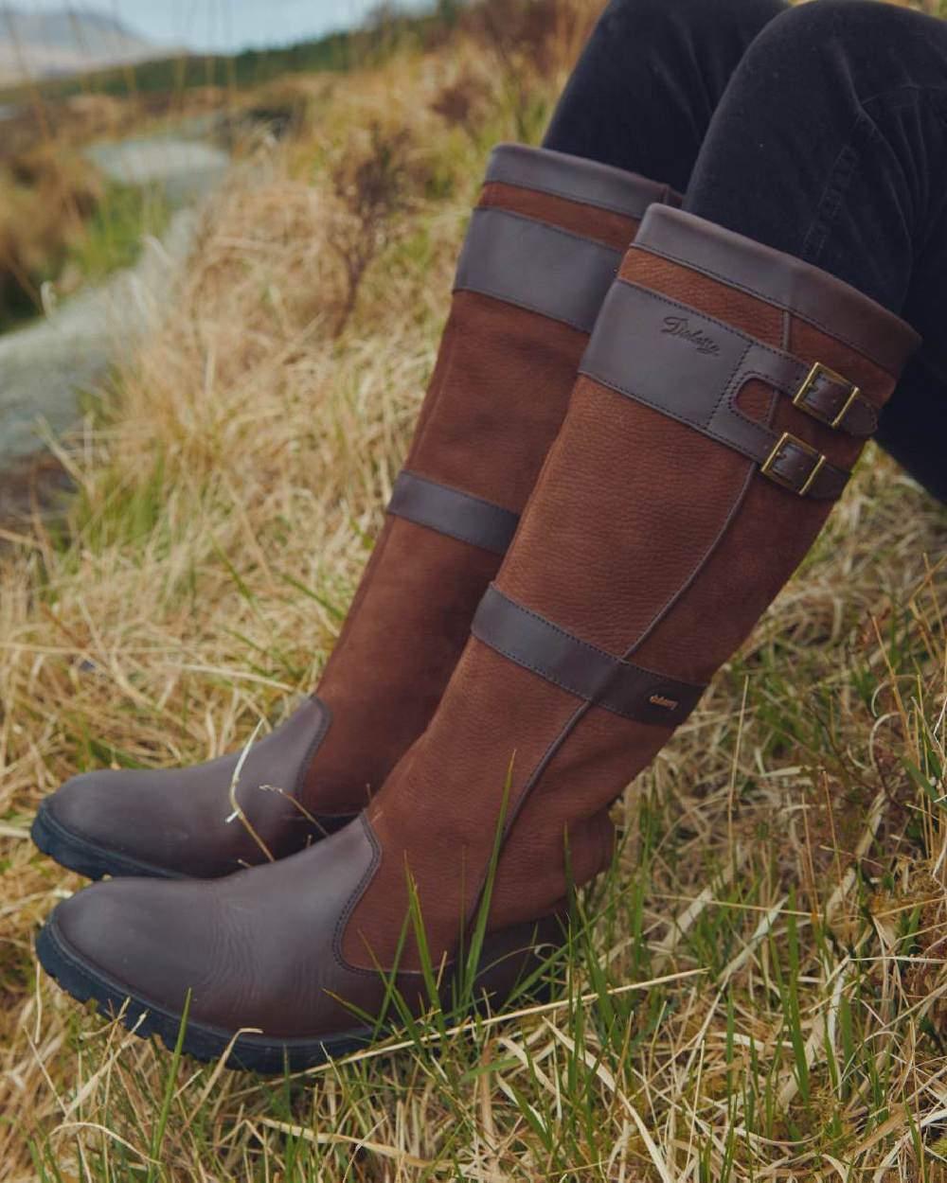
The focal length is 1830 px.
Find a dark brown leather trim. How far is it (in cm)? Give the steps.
Pixel: (780, 284)
Endpoints: (645, 218), (915, 348)
Size in pixels = √((915 − 645)² + (348 − 218)²) = 300 px
Actual size ≈ 15.0 cm
Depth = focal length × actual size ÷ size in pixels = 1830 × 15.0 ÷ 300 = 91.5 cm
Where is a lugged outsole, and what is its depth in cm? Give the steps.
Pixel: (195, 1031)
Endpoints: (37, 955), (359, 1050)
Size in pixels = √((359 − 37)² + (1050 − 955)²) = 336 px
Actual size ≈ 18.6 cm
Depth = focal length × actual size ÷ size in pixels = 1830 × 18.6 ÷ 336 = 101.3 cm
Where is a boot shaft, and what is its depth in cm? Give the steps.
Pixel: (635, 564)
Endpoints: (364, 955), (801, 269)
Size in pixels = √((801 − 364)² + (955 − 269)²) = 813 px
Actual size ≈ 42.8 cm
Depth = focal length × actual size ÷ size in pixels = 1830 × 42.8 ÷ 813 = 96.3 cm
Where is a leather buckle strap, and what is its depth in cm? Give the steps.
Pixel: (711, 381)
Endpoints: (600, 315), (848, 473)
Size in pixels = √((848 − 600)² + (473 − 315)²) = 294 px
Actual size ≈ 14.9 cm
Depth = focal length × actual size ÷ size in pixels = 1830 × 14.9 ÷ 294 = 92.7 cm
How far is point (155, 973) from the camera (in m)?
1.01
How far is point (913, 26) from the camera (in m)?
0.94
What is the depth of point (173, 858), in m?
1.15
